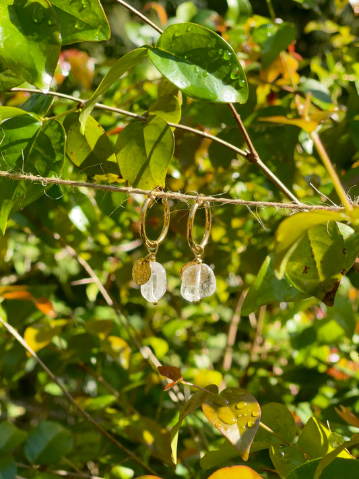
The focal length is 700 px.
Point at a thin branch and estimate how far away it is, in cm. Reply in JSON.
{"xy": [140, 118], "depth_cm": 27.1}
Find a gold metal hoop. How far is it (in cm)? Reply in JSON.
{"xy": [142, 224], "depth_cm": 25.5}
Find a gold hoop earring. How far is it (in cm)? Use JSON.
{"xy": [148, 263], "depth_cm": 25.6}
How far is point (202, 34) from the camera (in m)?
0.245
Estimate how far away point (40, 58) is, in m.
0.243
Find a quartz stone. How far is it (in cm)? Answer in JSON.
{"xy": [155, 283], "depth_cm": 25.5}
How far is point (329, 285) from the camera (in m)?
0.249
